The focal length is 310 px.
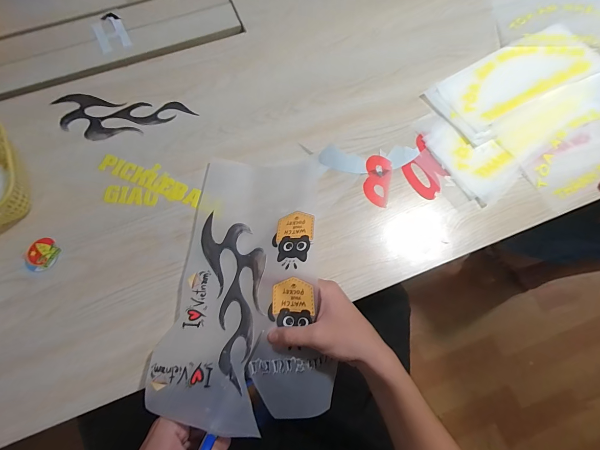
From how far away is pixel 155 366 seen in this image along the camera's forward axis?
36.7cm

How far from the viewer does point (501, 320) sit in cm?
117.7

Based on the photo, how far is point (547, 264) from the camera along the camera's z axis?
1.122m

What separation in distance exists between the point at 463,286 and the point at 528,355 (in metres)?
0.377

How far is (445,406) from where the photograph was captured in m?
1.067

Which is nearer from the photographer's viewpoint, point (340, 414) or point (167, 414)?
point (167, 414)

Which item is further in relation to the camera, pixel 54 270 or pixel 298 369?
pixel 54 270

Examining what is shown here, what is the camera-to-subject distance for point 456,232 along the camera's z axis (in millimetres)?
465

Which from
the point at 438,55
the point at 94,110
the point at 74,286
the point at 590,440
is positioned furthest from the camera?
the point at 590,440

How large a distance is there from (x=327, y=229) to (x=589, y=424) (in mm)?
1385

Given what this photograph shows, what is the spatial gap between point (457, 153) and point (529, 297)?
1031 mm

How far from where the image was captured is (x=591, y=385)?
112.5 cm

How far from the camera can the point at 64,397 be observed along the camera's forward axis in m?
0.379

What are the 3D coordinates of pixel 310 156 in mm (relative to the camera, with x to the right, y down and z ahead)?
(17, -109, 488)

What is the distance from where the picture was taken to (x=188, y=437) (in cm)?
36.9

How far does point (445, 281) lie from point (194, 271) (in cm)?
101.9

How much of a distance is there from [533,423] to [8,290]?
61.75 inches

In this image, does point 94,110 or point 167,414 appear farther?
point 94,110

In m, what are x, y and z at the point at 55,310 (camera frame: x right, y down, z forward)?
(-0.330, 0.116, 0.413)

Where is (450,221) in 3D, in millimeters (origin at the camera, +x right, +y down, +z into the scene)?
(232, -6, 470)

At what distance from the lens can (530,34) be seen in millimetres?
587

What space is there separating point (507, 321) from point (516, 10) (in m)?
1.049

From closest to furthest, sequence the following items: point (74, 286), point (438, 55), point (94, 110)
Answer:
point (74, 286), point (94, 110), point (438, 55)
